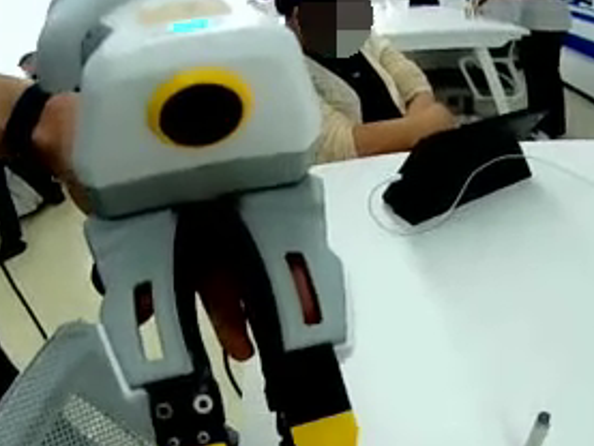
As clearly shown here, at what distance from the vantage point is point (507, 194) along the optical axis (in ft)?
1.861

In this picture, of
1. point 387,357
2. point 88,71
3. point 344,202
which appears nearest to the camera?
point 88,71

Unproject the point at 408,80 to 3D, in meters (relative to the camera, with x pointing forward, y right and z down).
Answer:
(1.028, 0.261, -0.352)

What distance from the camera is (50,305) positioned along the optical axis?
200.0cm

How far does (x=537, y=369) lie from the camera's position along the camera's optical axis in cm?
32.6

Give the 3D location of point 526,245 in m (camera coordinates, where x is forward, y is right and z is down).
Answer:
(0.468, 0.259, 0.013)

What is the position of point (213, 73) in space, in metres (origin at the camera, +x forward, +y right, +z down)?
(0.108, -0.020, -0.038)

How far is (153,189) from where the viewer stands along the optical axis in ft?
0.448

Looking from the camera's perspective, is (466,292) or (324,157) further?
(324,157)

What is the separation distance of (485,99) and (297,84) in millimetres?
2240

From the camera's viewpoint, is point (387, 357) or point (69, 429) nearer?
point (69, 429)

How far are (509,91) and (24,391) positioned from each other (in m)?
2.458

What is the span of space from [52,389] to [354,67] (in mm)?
934

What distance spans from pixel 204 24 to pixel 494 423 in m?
0.322

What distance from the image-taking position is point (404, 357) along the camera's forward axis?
367mm

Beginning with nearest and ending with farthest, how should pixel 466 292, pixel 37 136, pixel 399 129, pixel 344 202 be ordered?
1. pixel 37 136
2. pixel 466 292
3. pixel 344 202
4. pixel 399 129

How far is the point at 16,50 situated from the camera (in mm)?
3728

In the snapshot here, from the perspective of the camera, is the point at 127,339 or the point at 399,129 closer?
the point at 127,339

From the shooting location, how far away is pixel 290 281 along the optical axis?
0.144 m

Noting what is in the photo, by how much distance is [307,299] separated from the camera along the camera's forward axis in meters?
0.143

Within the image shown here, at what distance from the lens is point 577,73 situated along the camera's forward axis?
3050 mm

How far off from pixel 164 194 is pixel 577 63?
12.935 feet

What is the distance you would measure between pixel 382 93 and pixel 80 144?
954 millimetres
